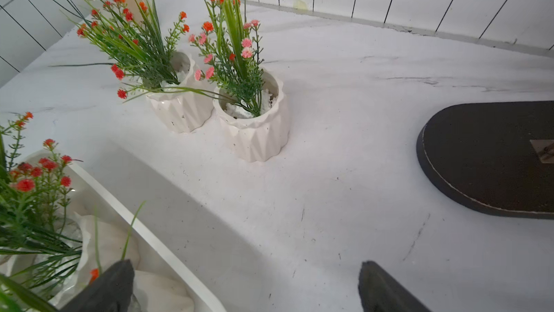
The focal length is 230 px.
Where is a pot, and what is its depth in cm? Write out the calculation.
Location: (257, 136)
Opposite edges: (223, 129), (288, 107)
Apparent size = sqrt((288 - 223)^2 + (129 - 107)^2) = 69 px
True size: about 8.0 cm
Distance = focal length * true size / apparent size = 230 * 8.0 / 69 = 26.7 cm
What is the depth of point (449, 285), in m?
0.209
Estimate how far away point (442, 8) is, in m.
0.347
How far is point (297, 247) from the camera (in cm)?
25.0
